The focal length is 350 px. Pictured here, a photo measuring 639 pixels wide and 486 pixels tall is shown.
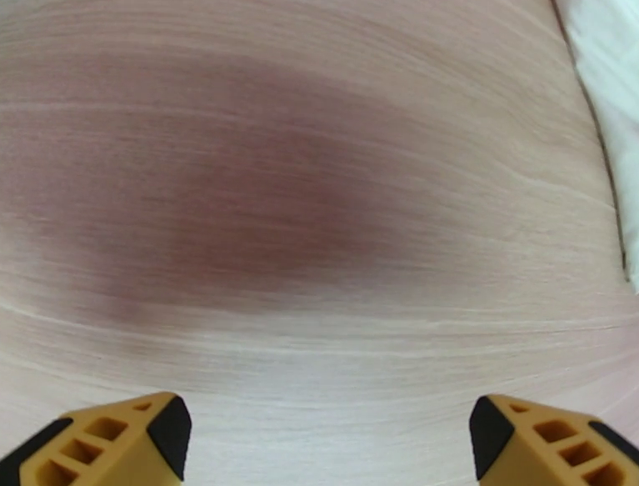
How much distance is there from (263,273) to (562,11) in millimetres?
297

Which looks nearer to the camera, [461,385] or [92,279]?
[92,279]

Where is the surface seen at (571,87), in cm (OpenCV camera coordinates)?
(17.3, -10.8, 17.3)

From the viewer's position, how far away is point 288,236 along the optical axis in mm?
133

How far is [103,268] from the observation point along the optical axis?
0.381 ft

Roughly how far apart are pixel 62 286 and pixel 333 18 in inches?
6.39

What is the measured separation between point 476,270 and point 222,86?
0.14 metres

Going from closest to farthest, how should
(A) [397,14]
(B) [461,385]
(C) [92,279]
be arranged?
1. (C) [92,279]
2. (A) [397,14]
3. (B) [461,385]

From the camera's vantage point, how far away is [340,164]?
137mm

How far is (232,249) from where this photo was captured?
5.06 inches

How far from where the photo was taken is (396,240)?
14.4cm

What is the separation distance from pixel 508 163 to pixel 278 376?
0.493ft

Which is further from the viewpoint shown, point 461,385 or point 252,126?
point 461,385

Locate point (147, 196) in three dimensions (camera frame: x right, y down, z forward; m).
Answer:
(-0.065, -0.018, 0.119)

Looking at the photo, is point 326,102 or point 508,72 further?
point 508,72

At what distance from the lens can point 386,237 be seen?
0.470 feet

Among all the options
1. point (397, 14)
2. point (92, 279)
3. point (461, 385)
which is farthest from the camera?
point (461, 385)

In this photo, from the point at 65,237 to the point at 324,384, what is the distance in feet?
0.41

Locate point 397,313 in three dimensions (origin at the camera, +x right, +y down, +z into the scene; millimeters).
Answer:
(34, 30, 147)

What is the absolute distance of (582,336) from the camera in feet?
0.61

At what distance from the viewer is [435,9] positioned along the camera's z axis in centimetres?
14.4

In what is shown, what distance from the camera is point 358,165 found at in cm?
13.8

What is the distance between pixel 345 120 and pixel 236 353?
0.335 feet
